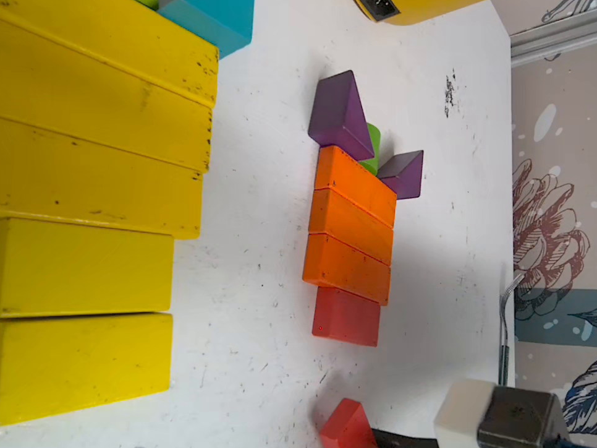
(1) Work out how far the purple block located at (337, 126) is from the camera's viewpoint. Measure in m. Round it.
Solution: About 0.27 meters.
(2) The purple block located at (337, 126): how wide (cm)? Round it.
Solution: About 4 centimeters.
